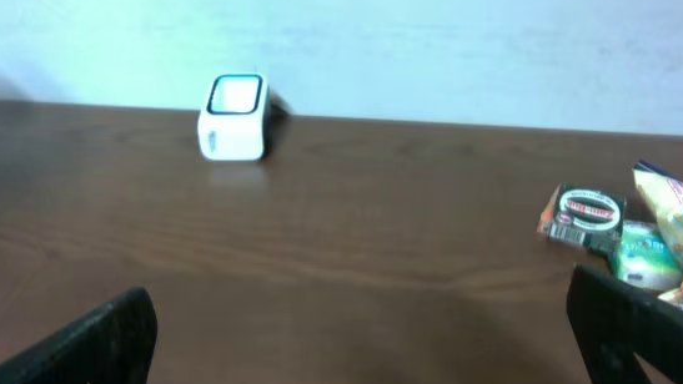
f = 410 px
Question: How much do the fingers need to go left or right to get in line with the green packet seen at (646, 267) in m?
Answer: Best guess: 0.280 m right.

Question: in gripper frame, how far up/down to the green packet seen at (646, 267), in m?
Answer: Move 0.175 m down.

